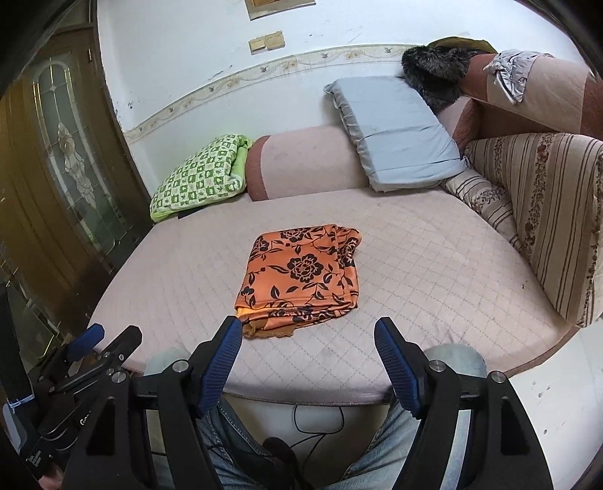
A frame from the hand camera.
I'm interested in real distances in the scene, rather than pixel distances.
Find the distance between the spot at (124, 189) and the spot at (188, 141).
496 millimetres
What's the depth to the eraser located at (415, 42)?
Not visible
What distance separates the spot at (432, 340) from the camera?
333 millimetres
